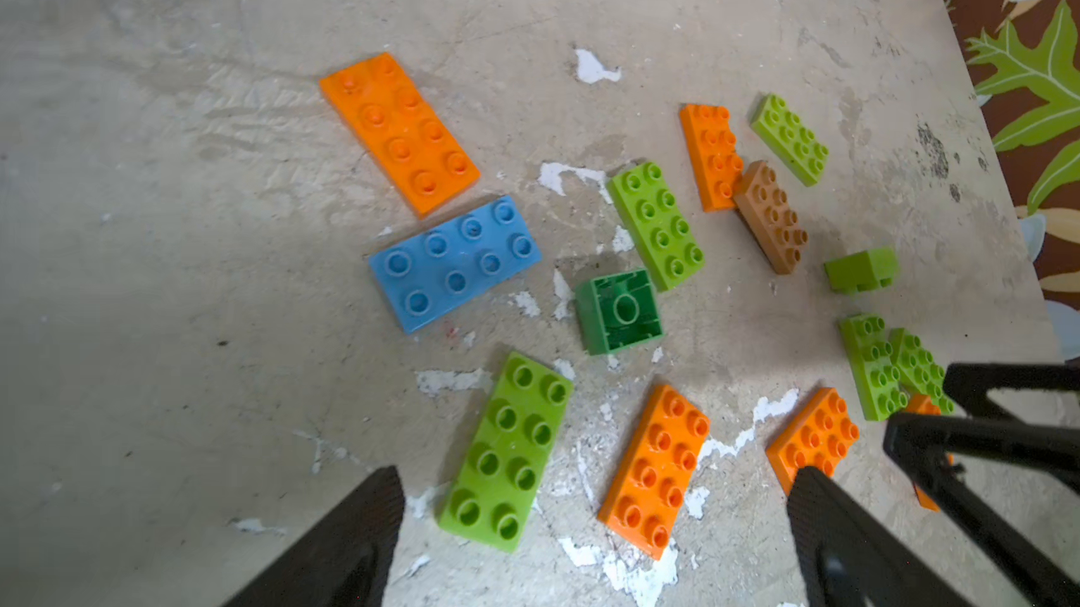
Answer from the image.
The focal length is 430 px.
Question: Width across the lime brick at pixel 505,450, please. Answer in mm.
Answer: 32

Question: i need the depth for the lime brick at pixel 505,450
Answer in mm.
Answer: 166

